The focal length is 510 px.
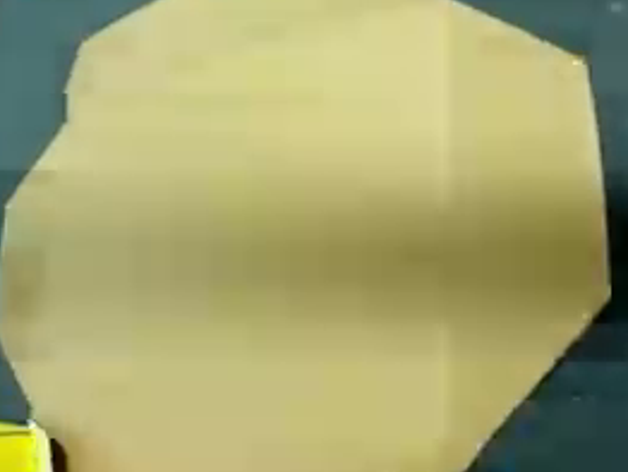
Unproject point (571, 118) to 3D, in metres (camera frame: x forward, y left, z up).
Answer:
(0.112, -0.063, 0.031)

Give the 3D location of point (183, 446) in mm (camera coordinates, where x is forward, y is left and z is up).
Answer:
(148, 44, -66)

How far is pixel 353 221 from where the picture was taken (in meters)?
0.135

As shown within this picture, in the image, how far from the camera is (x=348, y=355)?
126 mm

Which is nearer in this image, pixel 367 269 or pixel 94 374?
pixel 367 269

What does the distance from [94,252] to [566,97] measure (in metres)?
0.178

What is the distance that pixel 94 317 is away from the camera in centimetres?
18.4

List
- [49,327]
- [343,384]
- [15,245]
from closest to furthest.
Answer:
[343,384] → [49,327] → [15,245]

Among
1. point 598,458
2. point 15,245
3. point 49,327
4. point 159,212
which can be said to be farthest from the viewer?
point 15,245

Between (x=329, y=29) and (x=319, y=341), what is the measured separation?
3.97 inches

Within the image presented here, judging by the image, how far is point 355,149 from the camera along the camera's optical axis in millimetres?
141

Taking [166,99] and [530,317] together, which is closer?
[530,317]

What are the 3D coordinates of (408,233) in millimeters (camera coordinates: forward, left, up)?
(126, -24, 1)

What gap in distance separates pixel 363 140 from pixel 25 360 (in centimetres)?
18.9

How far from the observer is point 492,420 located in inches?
4.08

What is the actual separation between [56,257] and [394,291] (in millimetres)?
163

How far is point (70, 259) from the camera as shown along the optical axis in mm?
202

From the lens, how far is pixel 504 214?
115 mm

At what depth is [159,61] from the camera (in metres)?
0.204

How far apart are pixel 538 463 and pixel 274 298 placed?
0.083 meters

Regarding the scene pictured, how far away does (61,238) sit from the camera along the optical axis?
210 millimetres
